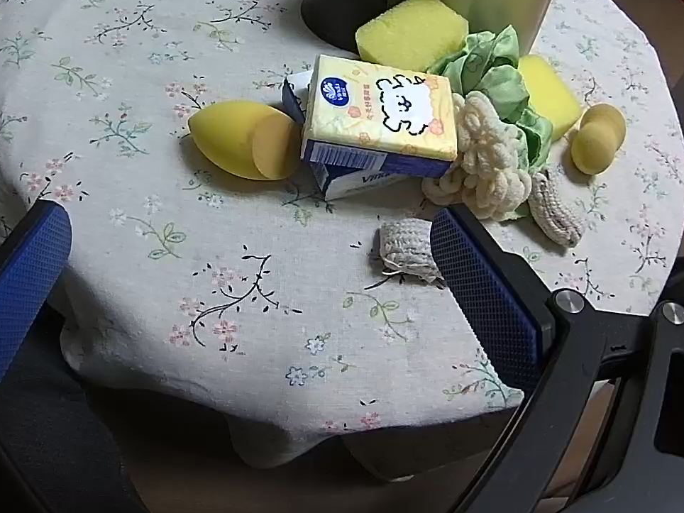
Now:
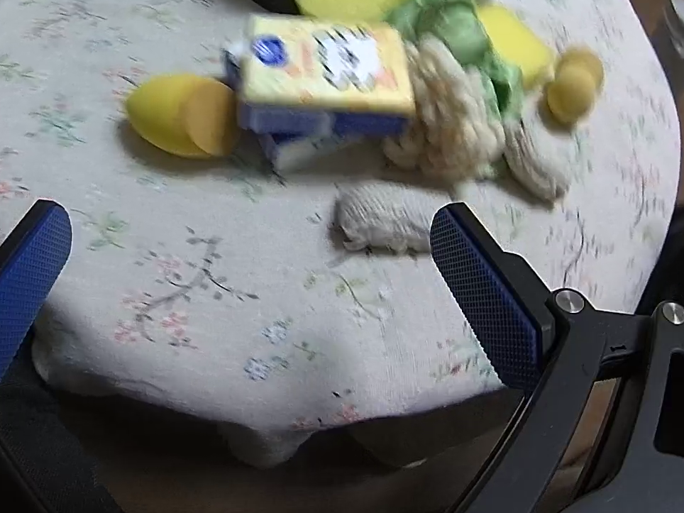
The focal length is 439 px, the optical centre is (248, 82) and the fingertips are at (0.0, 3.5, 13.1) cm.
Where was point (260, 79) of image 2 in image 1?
[325, 118]
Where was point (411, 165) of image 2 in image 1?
[446, 203]
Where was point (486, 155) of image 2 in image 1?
[514, 203]
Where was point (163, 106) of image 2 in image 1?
[231, 132]
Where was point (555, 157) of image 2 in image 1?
[573, 207]
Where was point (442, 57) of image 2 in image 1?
[486, 111]
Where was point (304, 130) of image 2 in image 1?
[357, 165]
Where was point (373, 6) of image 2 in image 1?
[427, 53]
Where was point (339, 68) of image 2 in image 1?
[395, 113]
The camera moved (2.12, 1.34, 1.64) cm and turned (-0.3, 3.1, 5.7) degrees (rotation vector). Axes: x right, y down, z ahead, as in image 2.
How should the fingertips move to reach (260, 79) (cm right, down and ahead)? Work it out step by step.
Same point in image 1: (325, 118)
Lens distortion: small
Corrected for the turn = (325, 118) rotated by (0.3, -3.1, -5.7) degrees = (304, 109)
Parallax in x = 304 - 260 = 44 px
Pixels from centre = 304 - 248 = 56 px
Depth = (focal length · move right - pixels from centre · move ahead) / parallax = (439 · 2.12 - 56 · 1.64) / 44 = (930.68 - 91.84) / 44 = 838.84 / 44 = 19.1 cm
Right of the camera = (x - centre x) · depth / focal length = (260 - 248) · 19.1 / 439 = 0.5 cm
Down from the camera = (y - centre y) · depth / focal length = (79 - 82) · 19.1 / 439 = -0.1 cm
Offset = (right, down, depth) - fingertips = (0.5, -0.1, 19.1) - (0.0, 3.5, 13.1) = (0.5, -3.6, 6.0) cm
Would closing now pinch that exact spot? no
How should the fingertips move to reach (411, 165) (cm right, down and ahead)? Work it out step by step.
Same point in image 1: (446, 203)
Lens distortion: too large to triangulate
Depth by eye ≈ 20.7 cm
Right of the camera ≈ 8.2 cm
Down from the camera ≈ 4.2 cm
Offset = (right, down, depth) - fingertips = (8.2, 4.2, 20.7) - (0.0, 3.5, 13.1) = (8.2, 0.7, 7.6) cm
Would closing now pinch that exact spot? no
